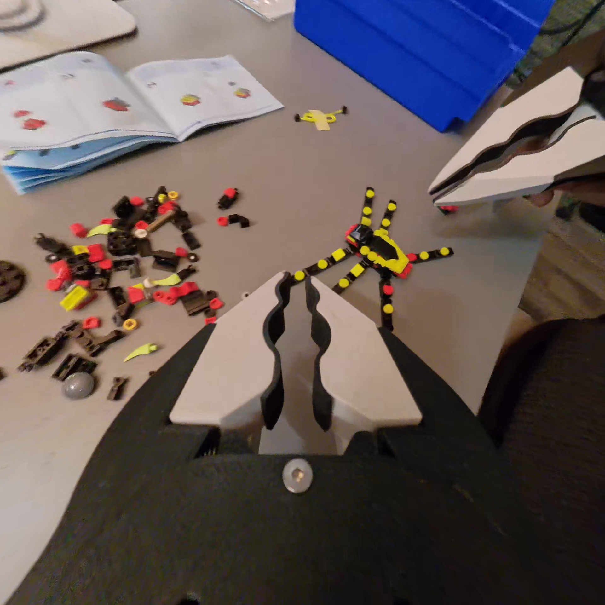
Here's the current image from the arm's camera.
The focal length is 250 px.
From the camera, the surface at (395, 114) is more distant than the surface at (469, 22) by 8.4 cm.
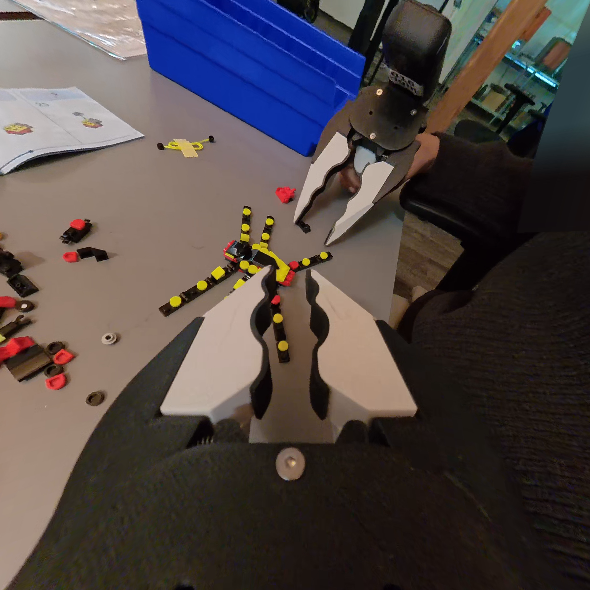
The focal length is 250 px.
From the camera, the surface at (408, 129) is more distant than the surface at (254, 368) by 16.9 cm.
